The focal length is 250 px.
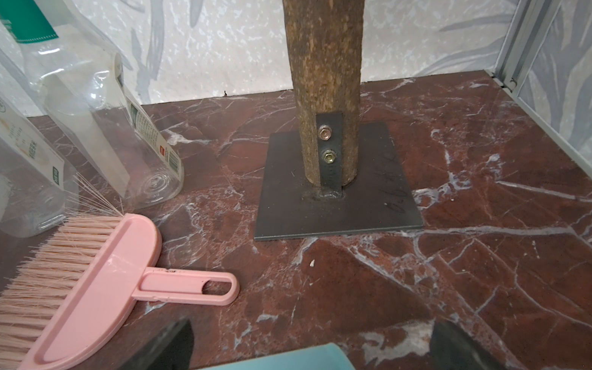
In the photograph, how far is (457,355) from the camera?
0.076 meters

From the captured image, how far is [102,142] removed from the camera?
226mm

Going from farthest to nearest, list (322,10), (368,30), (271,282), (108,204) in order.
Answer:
(368,30), (108,204), (271,282), (322,10)

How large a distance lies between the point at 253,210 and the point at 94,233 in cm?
15.0

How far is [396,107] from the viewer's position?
0.329 meters

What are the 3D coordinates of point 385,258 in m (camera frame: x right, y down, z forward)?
(0.070, 0.054, 0.195)

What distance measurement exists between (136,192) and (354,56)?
238mm

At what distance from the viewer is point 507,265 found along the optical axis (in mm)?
176

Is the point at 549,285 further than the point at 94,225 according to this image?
No

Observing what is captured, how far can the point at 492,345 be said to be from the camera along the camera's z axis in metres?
0.147

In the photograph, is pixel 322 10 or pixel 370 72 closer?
pixel 322 10

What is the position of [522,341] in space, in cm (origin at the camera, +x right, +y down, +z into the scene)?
(13.7, 8.8, 14.6)

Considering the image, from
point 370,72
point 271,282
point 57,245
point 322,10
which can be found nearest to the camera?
point 322,10

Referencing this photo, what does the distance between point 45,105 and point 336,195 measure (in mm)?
236

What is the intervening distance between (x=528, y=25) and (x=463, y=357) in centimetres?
45.0

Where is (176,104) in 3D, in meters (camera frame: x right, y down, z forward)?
(-0.191, -0.120, 0.421)

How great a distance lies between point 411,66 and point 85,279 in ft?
1.573

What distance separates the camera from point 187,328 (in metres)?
0.095

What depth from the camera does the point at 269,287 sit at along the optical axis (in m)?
0.195

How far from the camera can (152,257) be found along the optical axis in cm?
22.3

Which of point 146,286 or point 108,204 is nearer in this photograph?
point 146,286

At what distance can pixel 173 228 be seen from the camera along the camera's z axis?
250mm

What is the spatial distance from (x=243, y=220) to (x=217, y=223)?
2.5 cm
